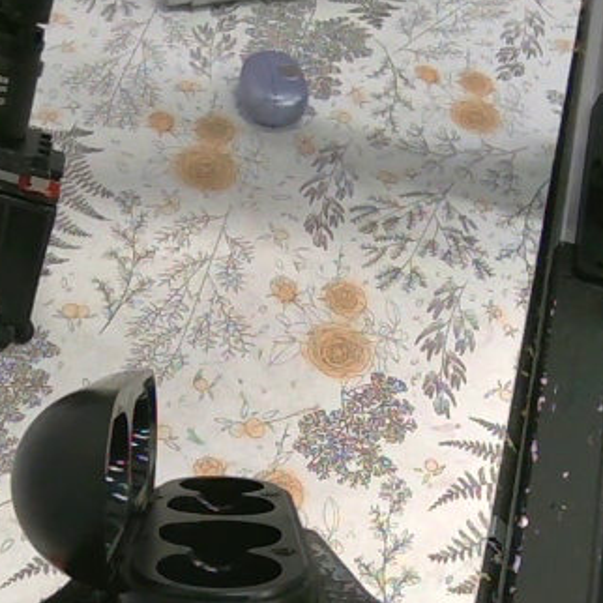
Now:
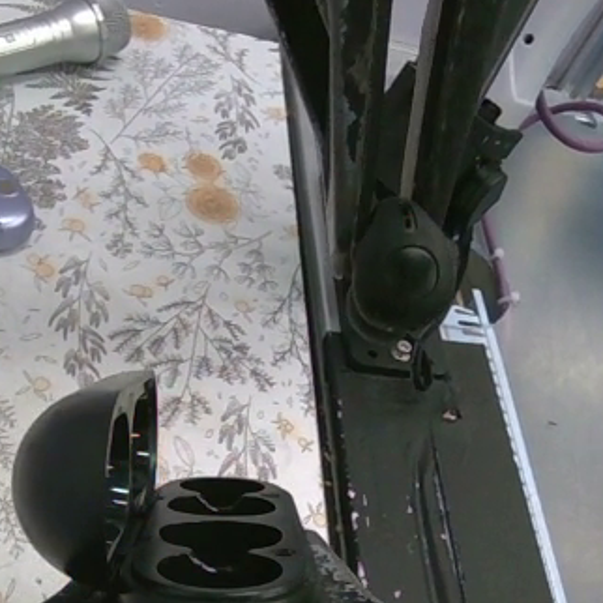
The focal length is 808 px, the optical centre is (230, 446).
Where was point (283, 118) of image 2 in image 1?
[569, 50]
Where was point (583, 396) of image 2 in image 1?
out of view
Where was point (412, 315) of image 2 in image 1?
moved
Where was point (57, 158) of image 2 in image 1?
[340, 60]
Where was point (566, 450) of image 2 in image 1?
out of view
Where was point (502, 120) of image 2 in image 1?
out of view
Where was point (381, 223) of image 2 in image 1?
moved
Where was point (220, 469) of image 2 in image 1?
[421, 332]
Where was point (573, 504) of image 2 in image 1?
out of view
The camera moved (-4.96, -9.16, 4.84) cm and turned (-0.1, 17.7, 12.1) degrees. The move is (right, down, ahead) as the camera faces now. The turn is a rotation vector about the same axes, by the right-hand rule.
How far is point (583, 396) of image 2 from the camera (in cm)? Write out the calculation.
Match in image 1: out of view, so can't triangulate
Depth by eye ≈ 56.8 cm
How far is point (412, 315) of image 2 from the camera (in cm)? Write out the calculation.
Match in image 1: it moved, so can't triangulate
Depth by eye ≈ 12.5 cm
